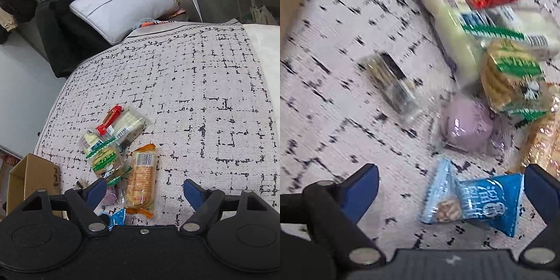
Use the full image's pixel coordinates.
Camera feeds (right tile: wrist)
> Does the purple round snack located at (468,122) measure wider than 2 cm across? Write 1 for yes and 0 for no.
1
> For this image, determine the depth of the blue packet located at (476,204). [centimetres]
17.0 cm
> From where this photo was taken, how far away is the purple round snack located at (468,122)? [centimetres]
20.2 cm
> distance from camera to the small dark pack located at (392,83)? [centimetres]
20.8 cm
